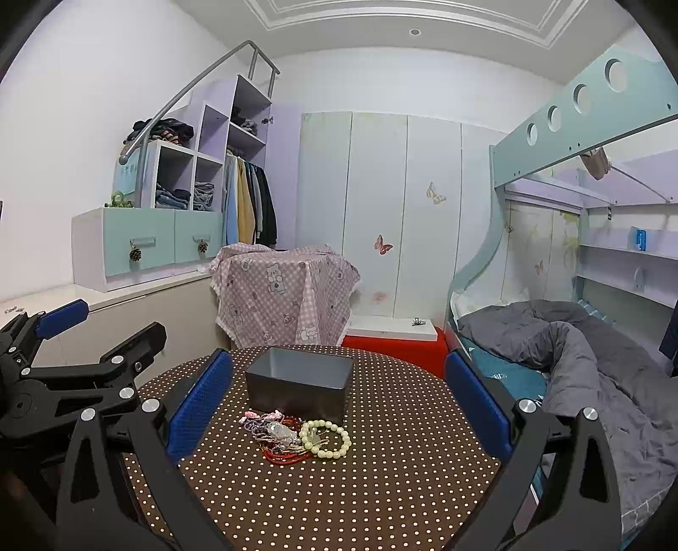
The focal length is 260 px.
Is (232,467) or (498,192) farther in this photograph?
(498,192)

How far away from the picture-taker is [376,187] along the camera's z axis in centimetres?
168.9

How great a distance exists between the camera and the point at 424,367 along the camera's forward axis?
4.742 feet

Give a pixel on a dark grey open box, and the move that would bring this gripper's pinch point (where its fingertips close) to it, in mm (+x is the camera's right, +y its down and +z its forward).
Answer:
(299, 384), offset (-50, 102, 189)

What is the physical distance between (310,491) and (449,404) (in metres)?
0.262

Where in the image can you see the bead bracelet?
(325,438)

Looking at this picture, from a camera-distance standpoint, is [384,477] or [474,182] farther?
[474,182]

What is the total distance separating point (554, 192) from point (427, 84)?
123.6cm

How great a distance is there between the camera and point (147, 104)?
91.4cm

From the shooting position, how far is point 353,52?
154.1 cm

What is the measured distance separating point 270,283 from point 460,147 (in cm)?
152.8

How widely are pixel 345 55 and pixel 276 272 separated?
184.1cm

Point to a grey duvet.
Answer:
(572, 339)

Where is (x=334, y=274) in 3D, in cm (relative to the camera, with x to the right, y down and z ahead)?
(-1.4, -1.6, 145.2)

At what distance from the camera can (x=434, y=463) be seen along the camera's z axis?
0.789ft

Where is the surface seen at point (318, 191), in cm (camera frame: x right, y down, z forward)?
(-13.3, -59.5, 176.2)

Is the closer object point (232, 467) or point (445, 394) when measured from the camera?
point (232, 467)

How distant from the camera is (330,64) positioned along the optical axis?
5.222 feet

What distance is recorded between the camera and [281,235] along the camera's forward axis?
1.760 m

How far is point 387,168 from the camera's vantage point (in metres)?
1.652
